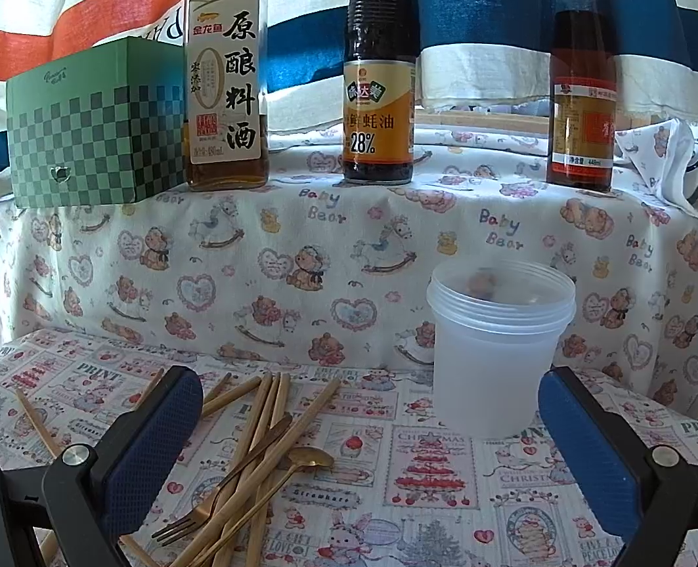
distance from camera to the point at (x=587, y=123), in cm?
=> The distance from the camera to the point at (x=587, y=123) is 27 centimeters.
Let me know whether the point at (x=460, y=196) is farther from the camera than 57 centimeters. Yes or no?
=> No
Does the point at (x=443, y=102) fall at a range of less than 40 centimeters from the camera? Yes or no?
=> Yes
